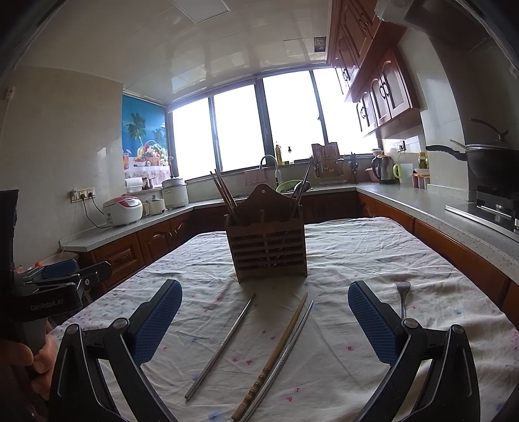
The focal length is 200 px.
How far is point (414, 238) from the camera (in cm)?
43.2
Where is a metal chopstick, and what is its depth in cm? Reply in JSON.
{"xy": [202, 375], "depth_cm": 17.1}
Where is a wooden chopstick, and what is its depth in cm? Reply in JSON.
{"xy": [262, 377], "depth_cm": 16.7}
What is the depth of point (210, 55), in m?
1.427
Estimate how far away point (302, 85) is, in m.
1.985
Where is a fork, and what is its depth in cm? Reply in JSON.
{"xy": [402, 286], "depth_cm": 25.4}
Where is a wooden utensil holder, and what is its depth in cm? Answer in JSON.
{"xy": [271, 248], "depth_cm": 37.8}
